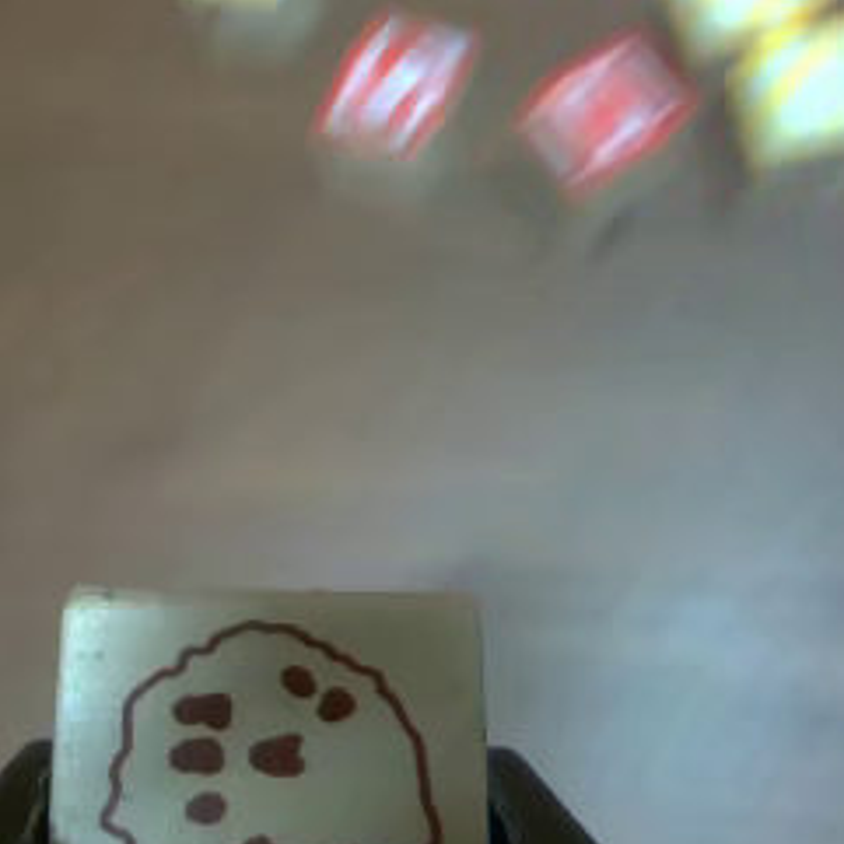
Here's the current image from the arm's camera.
### Which way, right or left, should you tell someone standing in front of the camera and facing it to turn so the red-faced cube seen at (607, 113) is straight ahead? Answer in JSON.
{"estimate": "left"}

### Poking the printed symbol seen at (264, 684) so it moves away from the image's vertical centre line: right or left side? Answer in JSON.
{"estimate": "right"}

### To drag the printed symbol seen at (264, 684) away from the red-faced cube seen at (607, 113), should I pull it rightward in the picture? Answer in JSON.
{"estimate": "no"}

### Consider two claims. First: the printed symbol seen at (264, 684) is farther from the lens than the red-faced cube seen at (607, 113). Second: the red-faced cube seen at (607, 113) is farther from the lens than the printed symbol seen at (264, 684). Which one is wrong, the first claim or the second claim? Answer in JSON.
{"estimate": "the first claim"}

### If the red-faced cube seen at (607, 113) and the printed symbol seen at (264, 684) were slid sideways until both sat on one line of sight from the camera, which would block the view of the other, the printed symbol seen at (264, 684) or the red-faced cube seen at (607, 113)? Answer in JSON.
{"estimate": "the printed symbol"}

